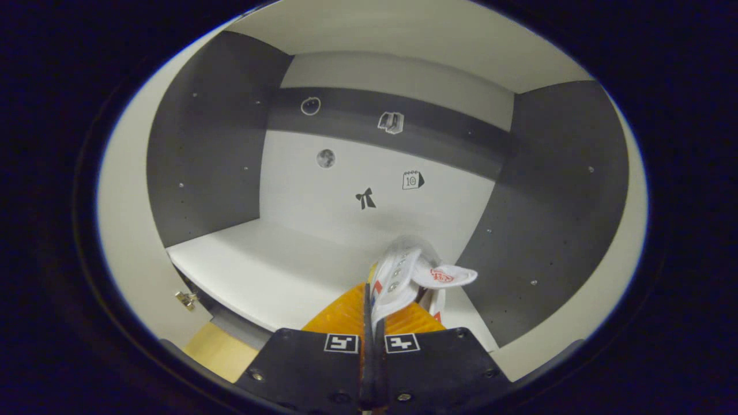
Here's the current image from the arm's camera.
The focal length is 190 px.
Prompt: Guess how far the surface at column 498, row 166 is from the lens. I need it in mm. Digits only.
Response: 281

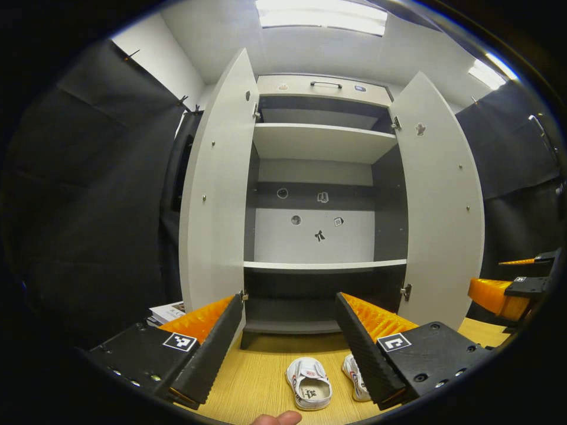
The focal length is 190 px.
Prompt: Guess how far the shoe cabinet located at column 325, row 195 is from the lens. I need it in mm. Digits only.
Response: 740

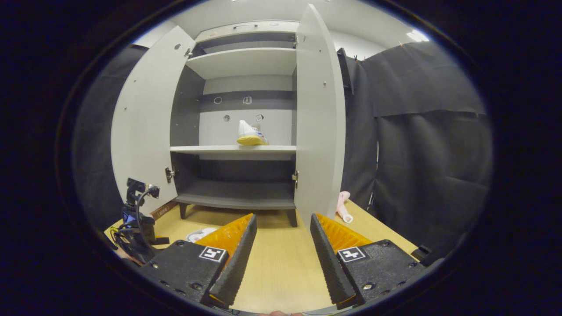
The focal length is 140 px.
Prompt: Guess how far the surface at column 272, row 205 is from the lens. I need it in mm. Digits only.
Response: 426

